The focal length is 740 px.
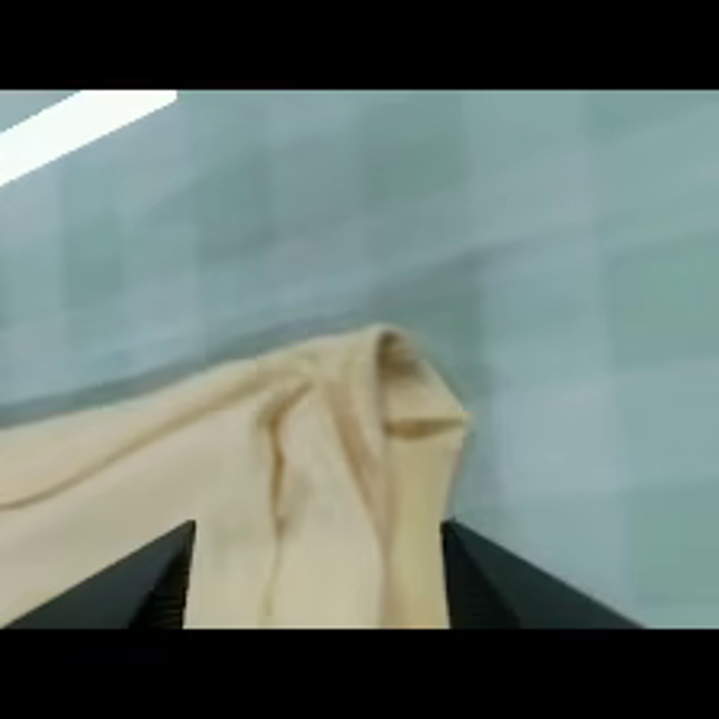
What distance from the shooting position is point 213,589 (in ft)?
1.000

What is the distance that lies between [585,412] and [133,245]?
202mm

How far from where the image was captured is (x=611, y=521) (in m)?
0.237

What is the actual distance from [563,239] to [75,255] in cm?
21.7

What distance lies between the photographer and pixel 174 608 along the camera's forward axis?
17.5 centimetres

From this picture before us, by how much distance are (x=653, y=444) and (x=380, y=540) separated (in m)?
0.097

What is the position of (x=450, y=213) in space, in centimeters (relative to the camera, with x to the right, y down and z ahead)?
(4.9, -6.5, 25.8)

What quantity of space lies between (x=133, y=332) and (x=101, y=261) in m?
0.038

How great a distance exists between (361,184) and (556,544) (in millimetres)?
146

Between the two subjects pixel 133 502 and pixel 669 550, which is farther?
pixel 133 502

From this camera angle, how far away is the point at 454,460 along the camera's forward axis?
0.851 ft

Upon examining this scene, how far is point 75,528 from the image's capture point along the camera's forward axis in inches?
13.34

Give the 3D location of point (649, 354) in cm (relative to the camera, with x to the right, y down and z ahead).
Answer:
(10.5, -1.4, 23.0)

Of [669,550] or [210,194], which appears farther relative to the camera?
[210,194]

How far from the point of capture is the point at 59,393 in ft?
1.142

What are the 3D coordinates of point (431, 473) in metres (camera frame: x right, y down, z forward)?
(0.043, 0.026, 0.263)

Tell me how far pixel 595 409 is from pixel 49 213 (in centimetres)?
25.9

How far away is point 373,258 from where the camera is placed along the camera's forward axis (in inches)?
10.71

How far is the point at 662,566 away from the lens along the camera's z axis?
232 millimetres

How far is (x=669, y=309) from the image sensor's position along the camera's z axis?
0.227 m

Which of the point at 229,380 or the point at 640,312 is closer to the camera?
the point at 640,312
